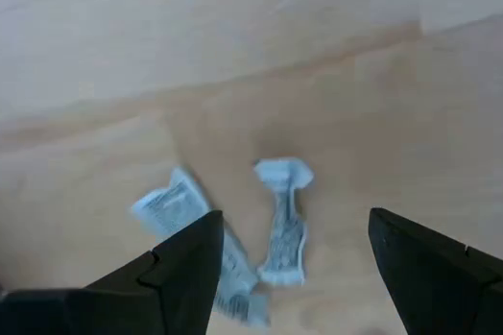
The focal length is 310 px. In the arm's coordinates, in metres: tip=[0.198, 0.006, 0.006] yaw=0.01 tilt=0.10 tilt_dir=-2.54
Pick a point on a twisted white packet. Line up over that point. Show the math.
Twisted white packet: at (282, 220)
Going straight down, the gripper lands at: (294, 202)
Offset right in the image ≈ -0.005 m
Offset up in the image ≈ -0.009 m
Image right, in the arm's axes = (cos(yaw), sin(yaw)) = (cos(0.01), sin(0.01)) = (1.000, 0.010)
Image up, in the arm's axes = (-sin(yaw), cos(yaw)) = (-0.010, 1.000)
Move = offset right × image right + offset up × image up = -0.005 × (1.000, 0.010) + (-0.009) × (-0.010, 1.000) = (-0.005, -0.009) m
New position = tip + move = (0.198, 0.006) + (-0.005, -0.009) = (0.193, -0.003) m
Distance to move = √((-0.005)² + (-0.009)²) = 0.010 m
Lined up before the move (within 0.02 m)? 0.010 < 0.02, so yes
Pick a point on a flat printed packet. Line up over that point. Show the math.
Flat printed packet: at (179, 210)
Going straight down, the gripper lands at: (294, 202)
Offset right in the image ≈ -0.049 m
Offset up in the image ≈ -0.008 m
Image right, in the arm's axes = (cos(yaw), sin(yaw)) = (cos(0.01), sin(0.01)) = (1.000, 0.010)
Image up, in the arm's axes = (-sin(yaw), cos(yaw)) = (-0.010, 1.000)
Move = offset right × image right + offset up × image up = -0.049 × (1.000, 0.010) + (-0.008) × (-0.010, 1.000) = (-0.049, -0.008) m
New position = tip + move = (0.198, 0.006) + (-0.049, -0.008) = (0.149, -0.002) m
Distance to move = √((-0.049)² + (-0.008)²) = 0.050 m
Lined up before the move (within 0.02 m)? 0.050 ≥ 0.02, so no
